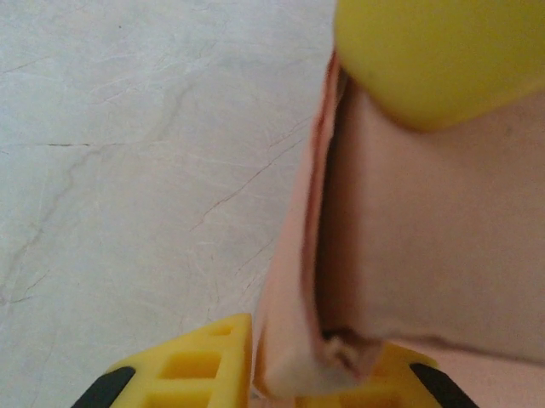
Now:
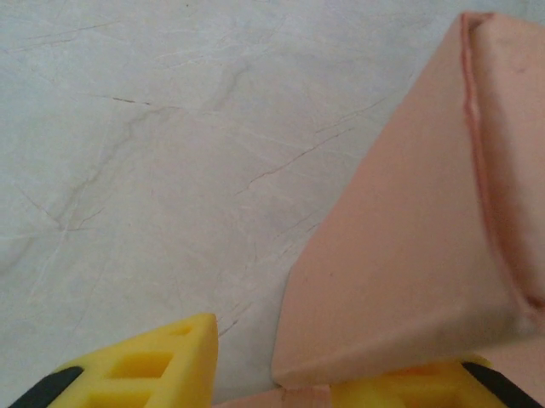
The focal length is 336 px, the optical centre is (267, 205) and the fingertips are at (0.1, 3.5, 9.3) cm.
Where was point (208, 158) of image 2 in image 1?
[157, 195]
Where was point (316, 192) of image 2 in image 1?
[276, 213]
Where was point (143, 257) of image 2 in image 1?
[97, 318]
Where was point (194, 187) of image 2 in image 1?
[145, 230]
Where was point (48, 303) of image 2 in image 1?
out of view
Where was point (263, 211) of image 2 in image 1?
[221, 244]
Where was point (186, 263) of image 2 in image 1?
[144, 317]
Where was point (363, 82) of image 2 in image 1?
[315, 82]
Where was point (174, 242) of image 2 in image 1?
[129, 295]
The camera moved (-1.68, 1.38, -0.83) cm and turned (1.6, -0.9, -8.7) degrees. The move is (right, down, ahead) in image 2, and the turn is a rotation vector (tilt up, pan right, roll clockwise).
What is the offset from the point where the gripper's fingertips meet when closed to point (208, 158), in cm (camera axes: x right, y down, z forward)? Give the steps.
Same point in image 1: (157, 195)
Lens distortion: small
Without the rotation = (157, 195) rotated by (-1.6, 0.9, 8.7) degrees = (165, 188)
Parallax in x = 165 − 208 = -43 px
Pixels from centre = 165 − 267 = -102 px
Depth = (focal length × move right − pixels from centre × move ahead) / parallax = (336 × (-1.68) − (-102) × (-0.83)) / (-43) = (-564.48 − 84.66) / (-43) = -649.14 / (-43) = 15.1 cm
Right of the camera = (x − centre x) × depth / focal length = (208 − 267) × 15.1 / 336 = -2.7 cm
Down from the camera = (y − centre y) × depth / focal length = (158 − 205) × 15.1 / 336 = -2.1 cm
Offset = (right, down, depth) − fingertips = (-2.7, -2.1, 15.1) − (0.1, 3.5, 9.3) = (-2.8, -5.6, 5.8) cm
Between the fingers? no
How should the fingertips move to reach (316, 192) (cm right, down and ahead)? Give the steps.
Same point in image 1: (276, 213)
Lens distortion: small
Without the rotation = (276, 213) rotated by (-1.6, 0.9, 8.7) degrees = (279, 224)
Parallax in x = 279 − 316 = -37 px
Pixels from centre = 279 − 267 = 12 px
Depth = (focal length × move right − pixels from centre × move ahead) / parallax = (336 × (-1.68) − 12 × (-0.83)) / (-37) = (-564.48 − (-9.96)) / (-37) = -554.52 / (-37) = 15.0 cm
Right of the camera = (x − centre x) × depth / focal length = (316 − 267) × 15.0 / 336 = 2.2 cm
Down from the camera = (y − centre y) × depth / focal length = (192 − 205) × 15.0 / 336 = -0.6 cm
Offset = (right, down, depth) − fingertips = (2.2, -0.6, 15.0) − (0.1, 3.5, 9.3) = (2.1, -4.1, 5.7) cm
Between the fingers? no
